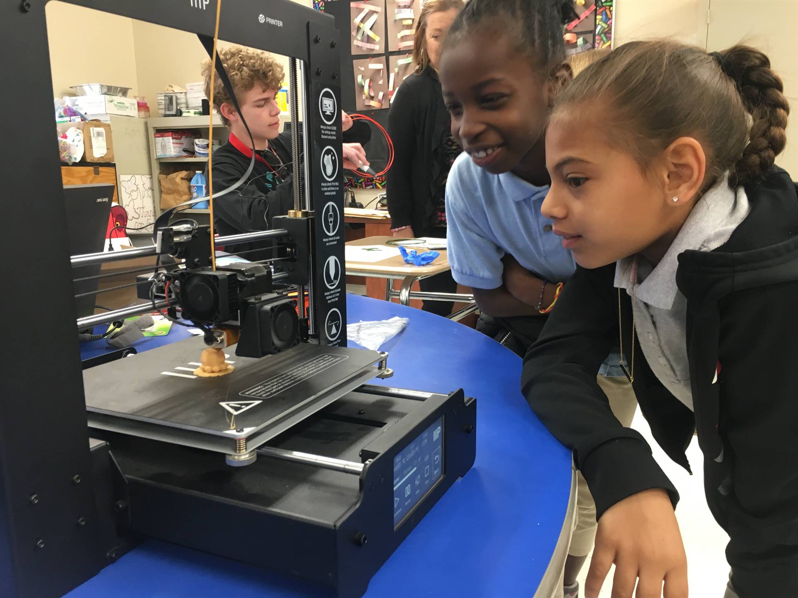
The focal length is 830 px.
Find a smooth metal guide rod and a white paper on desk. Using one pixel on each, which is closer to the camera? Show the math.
Smooth metal guide rod: at (152, 248), depth ≈ 120.5 cm
White paper on desk: at (369, 253), depth ≈ 293.6 cm
Comparison: 120.5 < 293.6
Answer: smooth metal guide rod
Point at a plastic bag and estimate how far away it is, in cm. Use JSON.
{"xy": [375, 332], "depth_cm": 183.6}
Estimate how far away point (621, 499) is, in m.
1.232
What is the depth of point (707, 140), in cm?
136.2
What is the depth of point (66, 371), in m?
1.085
